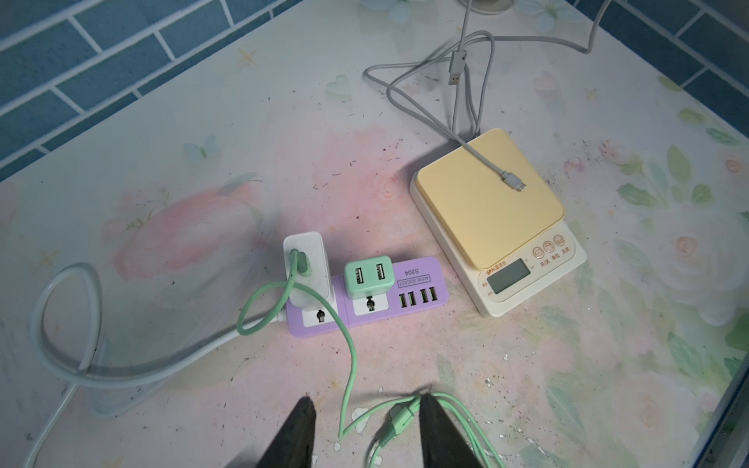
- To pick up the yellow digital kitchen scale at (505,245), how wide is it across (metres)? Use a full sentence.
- Width-wise, the yellow digital kitchen scale at (505,245) comes in at 0.132 m.
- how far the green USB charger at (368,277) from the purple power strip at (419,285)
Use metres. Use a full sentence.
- The estimated distance from the purple power strip at (419,285) to the green USB charger at (368,277) is 0.069 m.
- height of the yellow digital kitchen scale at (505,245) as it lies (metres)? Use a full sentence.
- The yellow digital kitchen scale at (505,245) rises 0.037 m from the tabletop.
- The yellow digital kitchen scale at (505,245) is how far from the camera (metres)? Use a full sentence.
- In this image, the depth of the yellow digital kitchen scale at (505,245) is roughly 0.273 m.
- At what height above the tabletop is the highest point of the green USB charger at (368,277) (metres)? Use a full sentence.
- Measured up from the tabletop, the highest point of the green USB charger at (368,277) is at 0.074 m.
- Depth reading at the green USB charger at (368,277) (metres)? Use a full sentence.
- The distance between the lens and the green USB charger at (368,277) is 0.217 m.
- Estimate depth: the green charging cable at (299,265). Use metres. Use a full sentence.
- The distance between the lens and the green charging cable at (299,265) is 0.199 m.
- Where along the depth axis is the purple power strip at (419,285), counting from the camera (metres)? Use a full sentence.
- The purple power strip at (419,285) has a depth from the camera of 0.261 m.
